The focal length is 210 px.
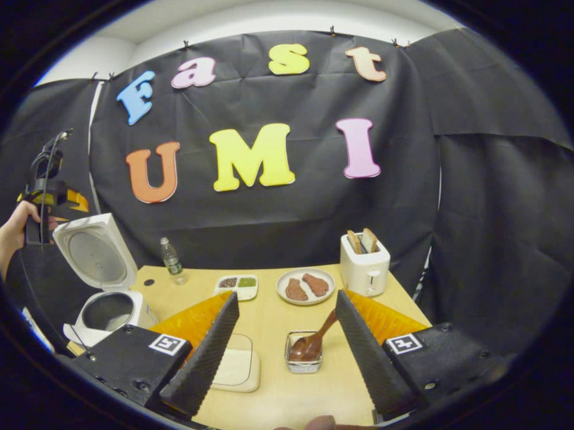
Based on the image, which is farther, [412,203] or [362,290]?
[412,203]

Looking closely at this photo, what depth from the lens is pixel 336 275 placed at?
2.220 feet

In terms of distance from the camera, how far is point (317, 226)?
848mm

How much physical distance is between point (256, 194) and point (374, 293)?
61.4 centimetres

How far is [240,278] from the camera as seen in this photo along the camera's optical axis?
70.7 centimetres

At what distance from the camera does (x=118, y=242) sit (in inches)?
13.52

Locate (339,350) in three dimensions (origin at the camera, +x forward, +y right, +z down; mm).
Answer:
(350, 122, 357)

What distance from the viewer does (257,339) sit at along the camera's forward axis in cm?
41.4

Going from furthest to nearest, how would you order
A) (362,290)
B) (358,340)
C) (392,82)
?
(392,82)
(362,290)
(358,340)

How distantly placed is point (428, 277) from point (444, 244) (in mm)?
249

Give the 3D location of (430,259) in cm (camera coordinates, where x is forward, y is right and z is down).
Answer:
(88.0, 80.1, 27.9)

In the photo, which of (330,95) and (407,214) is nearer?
(330,95)

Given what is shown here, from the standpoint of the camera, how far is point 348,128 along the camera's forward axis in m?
0.771

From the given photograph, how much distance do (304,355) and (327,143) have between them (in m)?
0.830

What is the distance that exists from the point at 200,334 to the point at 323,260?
0.847m

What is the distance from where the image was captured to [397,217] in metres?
0.851

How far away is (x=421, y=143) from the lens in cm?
77.3
